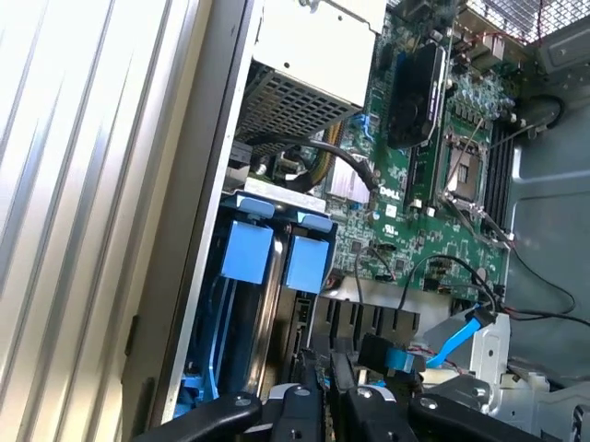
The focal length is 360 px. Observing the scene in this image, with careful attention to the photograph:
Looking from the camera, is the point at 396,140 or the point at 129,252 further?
the point at 396,140

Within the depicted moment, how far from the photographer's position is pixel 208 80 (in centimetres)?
21.2

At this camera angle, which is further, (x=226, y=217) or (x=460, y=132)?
(x=460, y=132)

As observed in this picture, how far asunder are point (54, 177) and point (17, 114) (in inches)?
2.02

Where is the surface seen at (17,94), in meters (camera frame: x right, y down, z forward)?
(-0.206, -0.097, 0.266)

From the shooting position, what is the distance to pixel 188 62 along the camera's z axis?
1.059ft

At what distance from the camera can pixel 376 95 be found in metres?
0.380

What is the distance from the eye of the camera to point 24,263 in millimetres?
264

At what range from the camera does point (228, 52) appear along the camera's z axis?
169 millimetres

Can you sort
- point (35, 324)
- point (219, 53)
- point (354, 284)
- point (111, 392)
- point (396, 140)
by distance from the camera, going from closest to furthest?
point (219, 53) → point (35, 324) → point (111, 392) → point (396, 140) → point (354, 284)

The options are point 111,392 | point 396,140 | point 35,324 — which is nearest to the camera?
point 35,324

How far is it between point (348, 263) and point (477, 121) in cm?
25.0

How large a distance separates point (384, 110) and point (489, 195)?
0.590 feet

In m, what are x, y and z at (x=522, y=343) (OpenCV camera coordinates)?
(0.261, 0.135, 0.412)

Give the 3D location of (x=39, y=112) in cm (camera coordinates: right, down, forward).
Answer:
(-19.3, -8.5, 27.2)

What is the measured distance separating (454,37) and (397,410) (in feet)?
1.456

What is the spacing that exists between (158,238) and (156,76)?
0.143 m

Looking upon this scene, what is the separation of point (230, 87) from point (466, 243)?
370 mm

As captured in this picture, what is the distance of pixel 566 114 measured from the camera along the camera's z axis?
430mm

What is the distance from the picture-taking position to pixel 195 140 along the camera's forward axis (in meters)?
0.203

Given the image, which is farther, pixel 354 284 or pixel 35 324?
pixel 354 284

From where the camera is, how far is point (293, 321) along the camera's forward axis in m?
0.184

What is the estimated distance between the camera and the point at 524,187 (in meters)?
0.456
